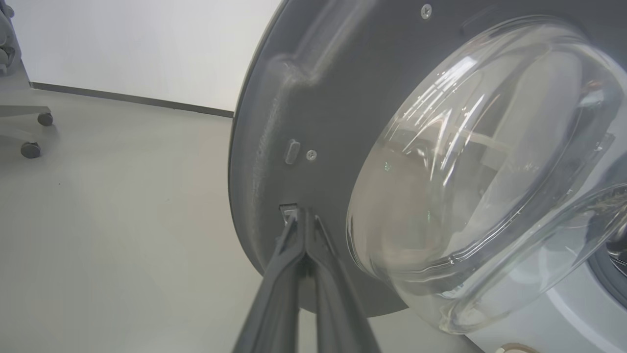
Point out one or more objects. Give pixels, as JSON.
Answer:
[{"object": "latch", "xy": [287, 211]}]

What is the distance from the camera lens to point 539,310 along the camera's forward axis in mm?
417

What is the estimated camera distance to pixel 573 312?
381mm

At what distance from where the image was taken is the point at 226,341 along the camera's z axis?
1.468 ft

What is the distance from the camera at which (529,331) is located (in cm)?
43.2

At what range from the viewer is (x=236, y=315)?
48.7 cm
